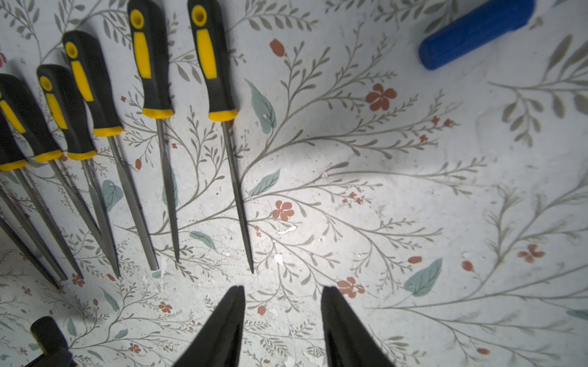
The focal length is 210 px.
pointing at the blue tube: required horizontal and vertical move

Right 3.6 inches / up 4.2 inches.

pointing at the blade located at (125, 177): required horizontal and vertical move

Left 5.1 inches / up 0.6 inches.

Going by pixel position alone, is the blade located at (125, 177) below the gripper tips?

No.

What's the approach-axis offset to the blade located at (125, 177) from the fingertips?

About 3.3 inches.

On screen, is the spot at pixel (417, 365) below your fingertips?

Yes.

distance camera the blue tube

About 3.4 inches.

